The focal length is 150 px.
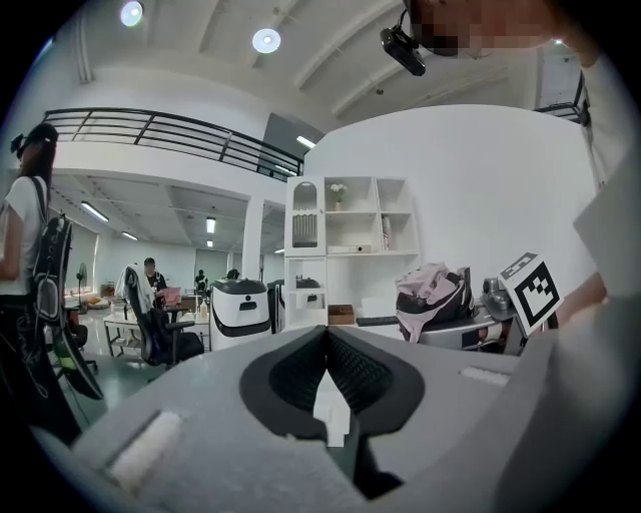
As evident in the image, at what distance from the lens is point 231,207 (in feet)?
9.708

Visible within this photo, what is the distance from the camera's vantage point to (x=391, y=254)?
3.408 ft

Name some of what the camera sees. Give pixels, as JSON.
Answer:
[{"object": "backpack", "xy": [430, 296]}]

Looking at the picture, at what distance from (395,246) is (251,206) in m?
2.074

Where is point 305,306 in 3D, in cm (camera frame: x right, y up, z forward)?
(-18.9, -62.2, 172.8)

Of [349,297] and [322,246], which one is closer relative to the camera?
[322,246]

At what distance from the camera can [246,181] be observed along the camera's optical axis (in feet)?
6.946

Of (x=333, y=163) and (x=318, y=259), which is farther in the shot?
(x=333, y=163)

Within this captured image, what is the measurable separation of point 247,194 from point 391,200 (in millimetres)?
2026

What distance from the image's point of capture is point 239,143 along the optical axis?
85.07 inches

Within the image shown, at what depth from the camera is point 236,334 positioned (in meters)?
1.157

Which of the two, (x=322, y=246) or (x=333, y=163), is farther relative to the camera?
(x=333, y=163)

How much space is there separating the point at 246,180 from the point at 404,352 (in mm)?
2680

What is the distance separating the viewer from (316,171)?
2.376 meters

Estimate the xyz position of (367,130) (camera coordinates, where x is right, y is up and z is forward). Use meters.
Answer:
(0.605, 1.654, 1.659)

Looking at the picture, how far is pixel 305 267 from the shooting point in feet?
7.966

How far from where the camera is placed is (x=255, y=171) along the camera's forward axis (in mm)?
2306

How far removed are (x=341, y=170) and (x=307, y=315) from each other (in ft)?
5.960
